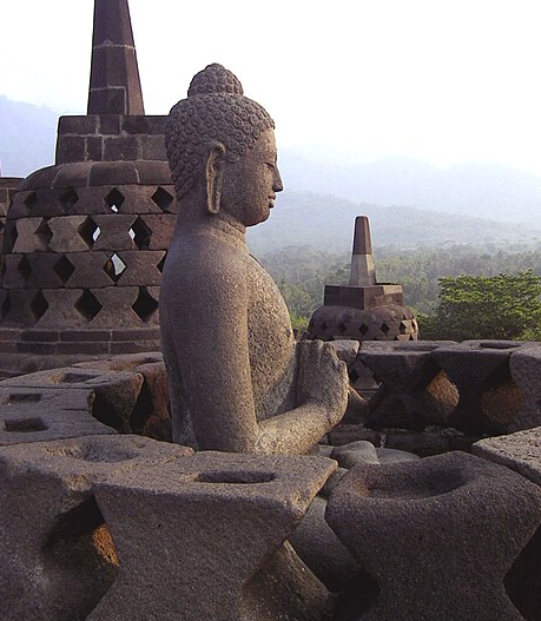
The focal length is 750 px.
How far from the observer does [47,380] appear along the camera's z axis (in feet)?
10.9

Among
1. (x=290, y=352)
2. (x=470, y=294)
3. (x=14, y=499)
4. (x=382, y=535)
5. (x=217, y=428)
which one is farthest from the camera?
(x=470, y=294)

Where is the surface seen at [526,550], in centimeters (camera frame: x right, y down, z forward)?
(58, 54, 171)

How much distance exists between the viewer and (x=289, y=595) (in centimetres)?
170

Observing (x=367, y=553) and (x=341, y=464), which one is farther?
(x=341, y=464)

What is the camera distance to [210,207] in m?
2.40

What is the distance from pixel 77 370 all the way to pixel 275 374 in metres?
1.40

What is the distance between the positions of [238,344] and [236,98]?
0.81 m

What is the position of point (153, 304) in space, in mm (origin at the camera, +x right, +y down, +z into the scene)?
(-872, -44, 5588)

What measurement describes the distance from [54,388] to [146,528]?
1.60 metres

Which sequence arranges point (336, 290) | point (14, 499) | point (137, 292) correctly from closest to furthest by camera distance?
1. point (14, 499)
2. point (137, 292)
3. point (336, 290)

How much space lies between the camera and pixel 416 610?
4.97 feet

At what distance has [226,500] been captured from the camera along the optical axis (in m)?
1.55

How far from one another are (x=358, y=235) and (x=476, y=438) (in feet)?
28.6

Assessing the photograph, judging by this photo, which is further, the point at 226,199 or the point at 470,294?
the point at 470,294

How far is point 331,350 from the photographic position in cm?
262

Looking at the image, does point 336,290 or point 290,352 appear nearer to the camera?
point 290,352

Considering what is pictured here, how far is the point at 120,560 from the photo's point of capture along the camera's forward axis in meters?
1.63

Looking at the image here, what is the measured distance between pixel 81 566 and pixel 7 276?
4.32 m

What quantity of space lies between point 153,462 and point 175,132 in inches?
43.3

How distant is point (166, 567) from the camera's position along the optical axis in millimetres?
1588

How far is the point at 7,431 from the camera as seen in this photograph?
7.72 feet

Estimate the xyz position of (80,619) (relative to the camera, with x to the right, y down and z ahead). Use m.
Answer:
(-0.45, 0.73, 1.77)
